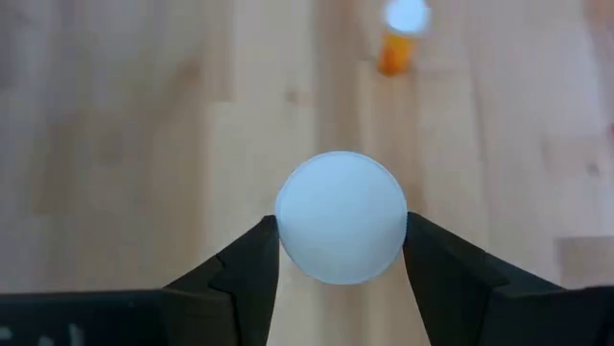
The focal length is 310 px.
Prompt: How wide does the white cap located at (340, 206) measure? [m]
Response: 0.043 metres

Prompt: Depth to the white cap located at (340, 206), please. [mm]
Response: 102 millimetres

